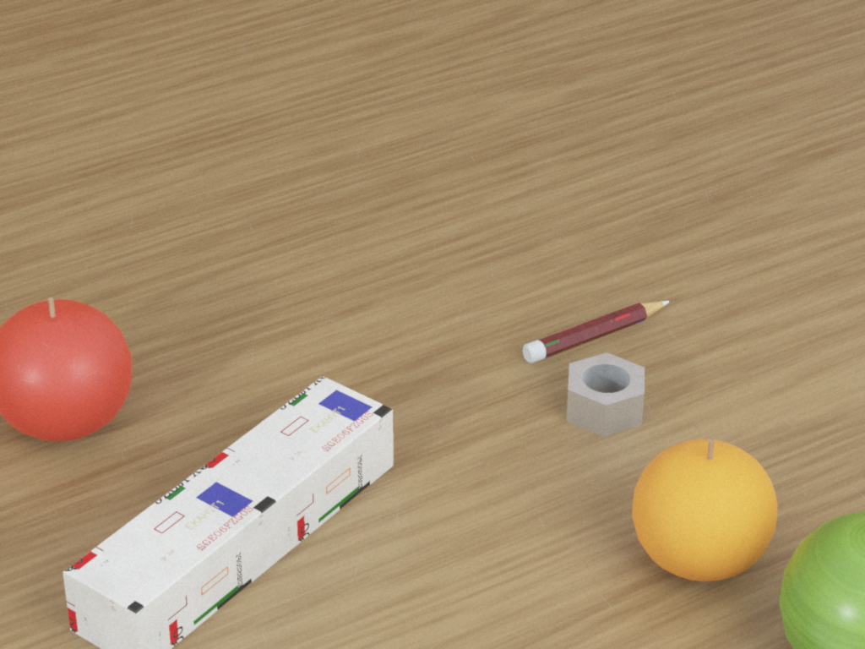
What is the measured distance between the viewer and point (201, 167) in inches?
51.85

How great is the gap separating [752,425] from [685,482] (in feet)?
0.451

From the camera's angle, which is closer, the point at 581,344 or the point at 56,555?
the point at 56,555

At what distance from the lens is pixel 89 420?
42.42 inches

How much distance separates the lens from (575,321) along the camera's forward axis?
1.190 metres

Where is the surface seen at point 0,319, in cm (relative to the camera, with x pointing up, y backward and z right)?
(0.3, -118.9, -23.5)

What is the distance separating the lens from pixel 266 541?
3.333 feet

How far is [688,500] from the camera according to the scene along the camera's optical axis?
3.232 ft

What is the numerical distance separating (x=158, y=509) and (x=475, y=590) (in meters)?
0.151

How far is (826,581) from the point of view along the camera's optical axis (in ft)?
3.041

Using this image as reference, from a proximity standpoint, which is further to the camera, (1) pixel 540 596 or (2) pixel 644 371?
(2) pixel 644 371

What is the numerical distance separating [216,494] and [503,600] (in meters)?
0.141

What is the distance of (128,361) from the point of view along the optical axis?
1.091 m

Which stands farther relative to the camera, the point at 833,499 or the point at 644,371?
the point at 644,371

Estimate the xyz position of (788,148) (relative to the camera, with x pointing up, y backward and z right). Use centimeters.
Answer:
(10.8, -133.8, 21.8)

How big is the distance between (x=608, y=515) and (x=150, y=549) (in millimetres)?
225

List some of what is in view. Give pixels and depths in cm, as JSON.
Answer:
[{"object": "pencil", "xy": [590, 330], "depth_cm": 116.8}, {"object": "nut", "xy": [606, 394], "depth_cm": 110.4}]

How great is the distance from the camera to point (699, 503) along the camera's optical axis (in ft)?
3.227
